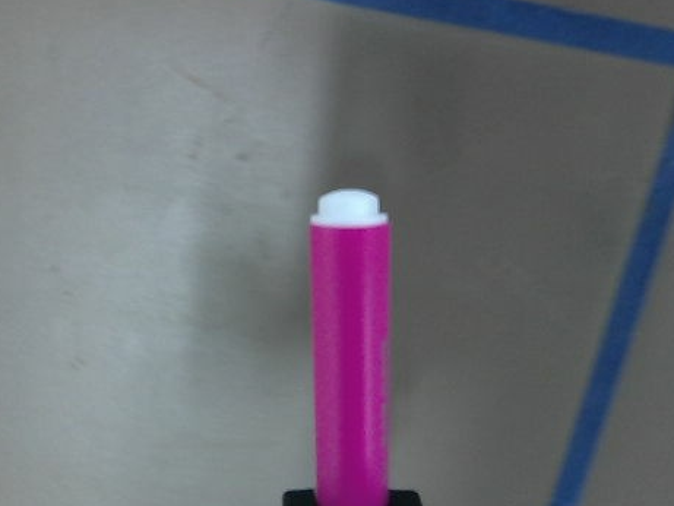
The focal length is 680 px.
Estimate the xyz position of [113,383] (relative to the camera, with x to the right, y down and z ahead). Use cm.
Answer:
(-7.4, 4.4, 22.0)

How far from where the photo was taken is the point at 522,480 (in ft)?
0.78

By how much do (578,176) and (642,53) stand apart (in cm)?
4.0

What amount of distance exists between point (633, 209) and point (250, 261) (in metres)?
0.12

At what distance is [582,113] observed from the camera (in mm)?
214

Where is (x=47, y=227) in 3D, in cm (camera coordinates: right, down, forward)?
(-9.1, -0.8, 20.9)

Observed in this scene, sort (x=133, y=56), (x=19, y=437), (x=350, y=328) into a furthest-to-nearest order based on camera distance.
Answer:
(x=19, y=437) > (x=133, y=56) > (x=350, y=328)

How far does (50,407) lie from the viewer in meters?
0.22

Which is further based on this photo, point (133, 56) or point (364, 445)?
point (133, 56)

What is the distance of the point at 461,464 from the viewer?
0.768ft

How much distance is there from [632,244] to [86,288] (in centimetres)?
17.5

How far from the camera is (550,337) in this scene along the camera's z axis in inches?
8.95

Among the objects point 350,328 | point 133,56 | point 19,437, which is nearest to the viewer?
point 350,328

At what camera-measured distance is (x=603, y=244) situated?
0.729 ft

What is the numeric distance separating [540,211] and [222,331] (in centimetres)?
10.8

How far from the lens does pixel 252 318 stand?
219 millimetres

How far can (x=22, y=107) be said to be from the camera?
202 mm

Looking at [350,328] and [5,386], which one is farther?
[5,386]

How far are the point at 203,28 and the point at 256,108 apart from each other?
0.090 ft

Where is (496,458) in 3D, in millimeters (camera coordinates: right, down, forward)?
(55, 71, 235)

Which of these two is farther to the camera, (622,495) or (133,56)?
(622,495)

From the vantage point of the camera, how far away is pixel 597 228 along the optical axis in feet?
0.73

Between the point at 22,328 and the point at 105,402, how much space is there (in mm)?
36
